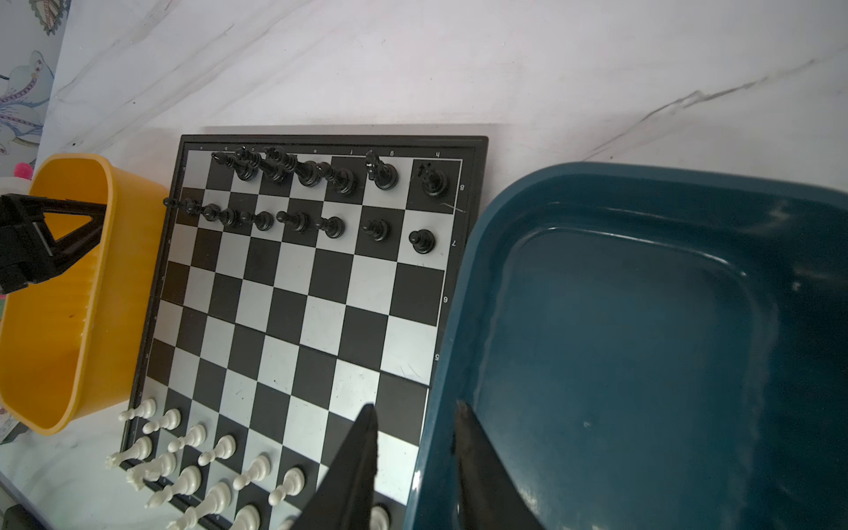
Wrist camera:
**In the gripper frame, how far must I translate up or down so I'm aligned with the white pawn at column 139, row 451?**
Should be 0.190 meters down.

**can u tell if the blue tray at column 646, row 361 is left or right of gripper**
Right!

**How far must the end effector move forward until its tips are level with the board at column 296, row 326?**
Close to 0.124 meters.

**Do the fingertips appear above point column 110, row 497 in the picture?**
Yes.

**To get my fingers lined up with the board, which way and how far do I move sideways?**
For the board: 0.090 meters left.

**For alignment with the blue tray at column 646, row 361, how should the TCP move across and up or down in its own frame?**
Aligning the claw with the blue tray at column 646, row 361 in gripper coordinates takes 0.135 meters right and 0.041 meters down.

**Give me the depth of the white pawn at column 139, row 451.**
The camera is 0.272 meters from the white pawn at column 139, row 451.

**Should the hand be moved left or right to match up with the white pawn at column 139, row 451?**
My answer: left.

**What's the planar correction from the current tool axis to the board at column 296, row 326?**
The sideways and vertical offset from the gripper's axis to the board at column 296, row 326 is 0.090 meters left and 0.068 meters down.

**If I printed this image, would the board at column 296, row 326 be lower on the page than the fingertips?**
No.

